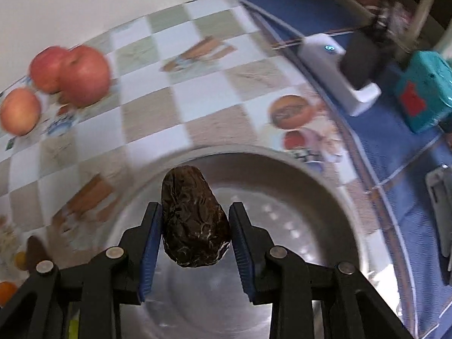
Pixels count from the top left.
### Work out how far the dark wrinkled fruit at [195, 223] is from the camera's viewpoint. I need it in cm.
approximately 10.1 cm

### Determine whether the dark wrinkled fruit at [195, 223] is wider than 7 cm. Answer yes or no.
no

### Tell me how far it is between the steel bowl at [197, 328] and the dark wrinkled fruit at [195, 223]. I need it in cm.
approximately 14.3 cm

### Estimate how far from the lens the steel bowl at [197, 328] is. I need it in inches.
approximately 6.5 in

